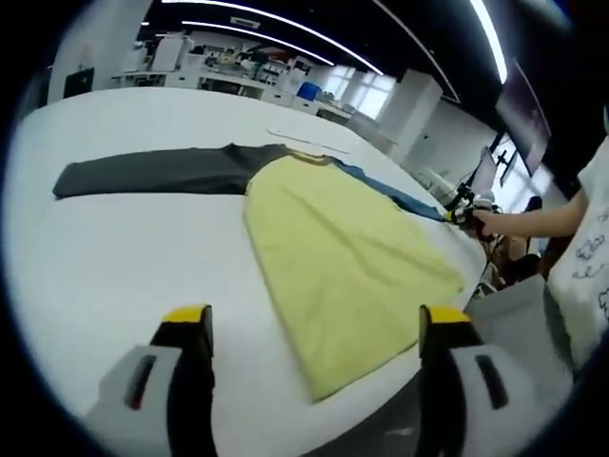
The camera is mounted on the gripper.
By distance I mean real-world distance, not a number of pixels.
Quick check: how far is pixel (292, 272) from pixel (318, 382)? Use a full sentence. The real-world distance between pixel (292, 272) and pixel (318, 382) is approximately 108 millimetres.
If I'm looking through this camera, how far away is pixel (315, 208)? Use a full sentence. The photo places pixel (315, 208) at a depth of 297 millimetres.
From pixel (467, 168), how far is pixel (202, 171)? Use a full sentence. Measured point to point, pixel (467, 168) and pixel (202, 171) are 5263 millimetres apart.
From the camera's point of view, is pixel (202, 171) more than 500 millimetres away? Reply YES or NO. NO
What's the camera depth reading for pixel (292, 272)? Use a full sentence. Pixel (292, 272) has a depth from the camera of 194 millimetres.
